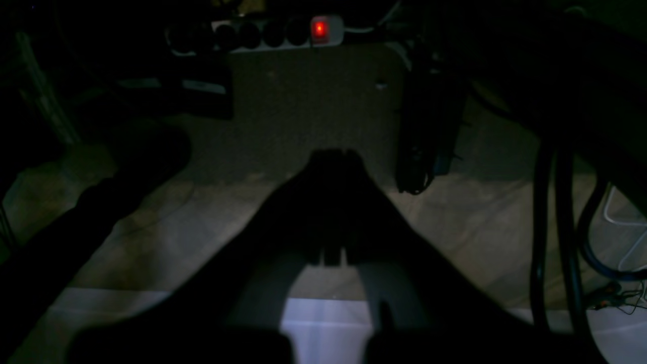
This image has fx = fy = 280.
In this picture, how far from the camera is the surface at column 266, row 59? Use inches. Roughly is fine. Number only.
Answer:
24
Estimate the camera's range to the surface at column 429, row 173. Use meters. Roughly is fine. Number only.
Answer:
0.73
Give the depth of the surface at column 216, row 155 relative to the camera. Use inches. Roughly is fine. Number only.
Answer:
30
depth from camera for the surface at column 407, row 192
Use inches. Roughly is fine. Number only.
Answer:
32
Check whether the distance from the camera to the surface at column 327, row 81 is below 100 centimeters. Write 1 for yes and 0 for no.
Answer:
1
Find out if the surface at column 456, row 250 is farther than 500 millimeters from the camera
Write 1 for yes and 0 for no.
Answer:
1
